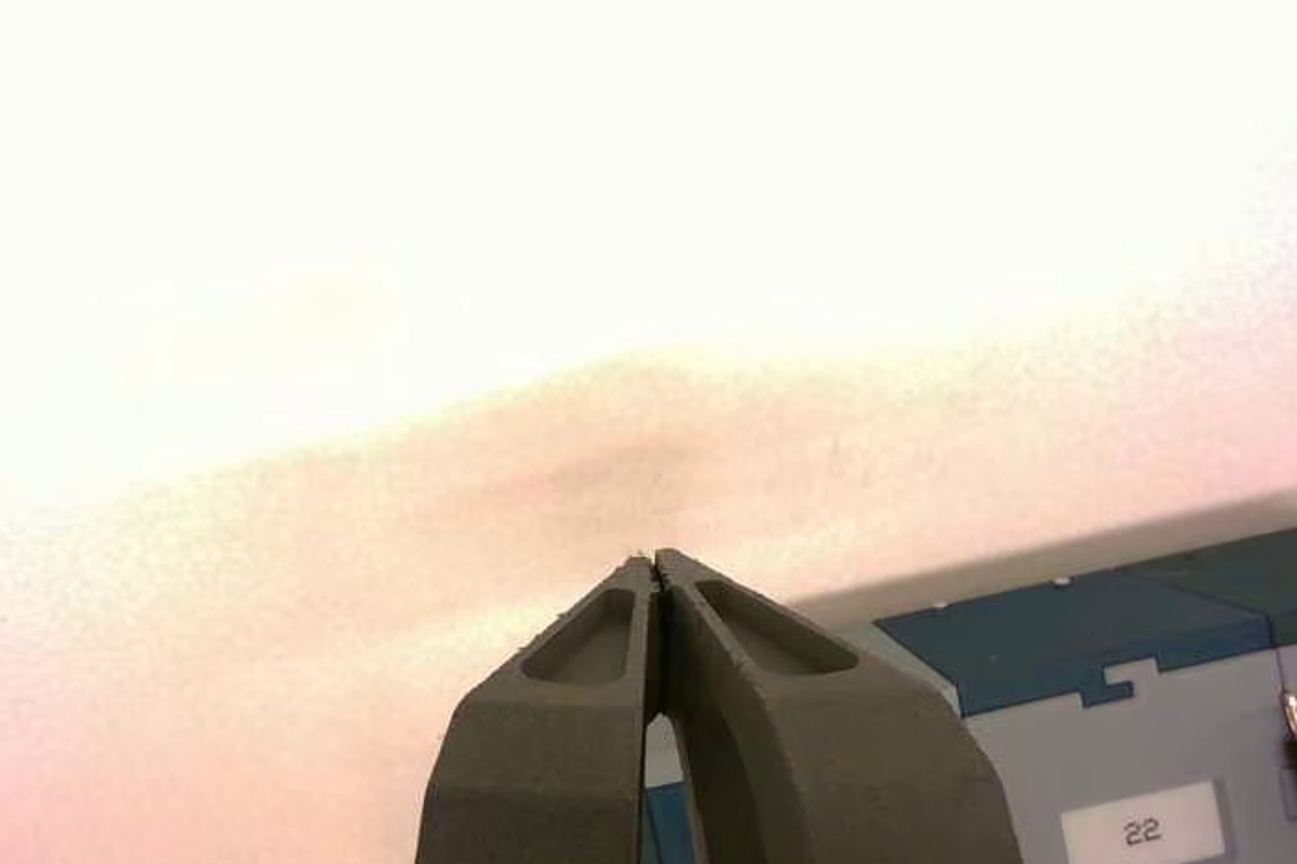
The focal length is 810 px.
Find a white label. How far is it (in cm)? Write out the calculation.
Position in the image: (1155, 831)
Opposite edges: (1066, 850), (1219, 817)
Size in pixels = √((1219 − 1066)² + (850 − 817)²) = 157 px
Real size ≈ 5.1 cm
Distance = focal length × real size / size in pixels = 810 × 5.1 / 157 = 26.3 cm
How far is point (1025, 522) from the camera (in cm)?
33.6
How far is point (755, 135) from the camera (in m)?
0.328
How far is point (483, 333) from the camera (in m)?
0.328
